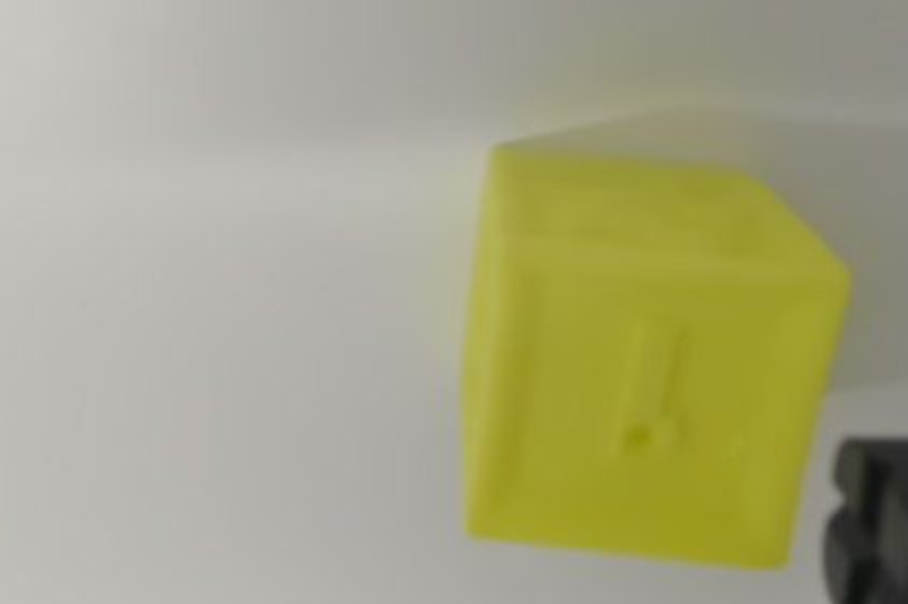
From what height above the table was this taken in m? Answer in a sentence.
It's 0.205 m up.
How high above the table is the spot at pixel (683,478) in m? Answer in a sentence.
Its height is 0.052 m.
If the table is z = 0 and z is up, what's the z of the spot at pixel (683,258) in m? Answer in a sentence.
It's 0.049 m up.
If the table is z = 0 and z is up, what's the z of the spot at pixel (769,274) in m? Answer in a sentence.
It's 0.051 m up.
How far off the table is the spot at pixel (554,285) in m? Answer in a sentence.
Its height is 0.053 m.
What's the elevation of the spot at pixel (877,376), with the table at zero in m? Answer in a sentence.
It's 0.000 m up.
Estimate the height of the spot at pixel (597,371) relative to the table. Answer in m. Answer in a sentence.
It's 0.052 m up.
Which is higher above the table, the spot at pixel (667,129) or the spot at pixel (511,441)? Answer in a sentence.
The spot at pixel (511,441) is higher.
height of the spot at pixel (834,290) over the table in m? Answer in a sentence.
Its height is 0.054 m.
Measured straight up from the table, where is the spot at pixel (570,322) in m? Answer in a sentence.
It's 0.053 m up.
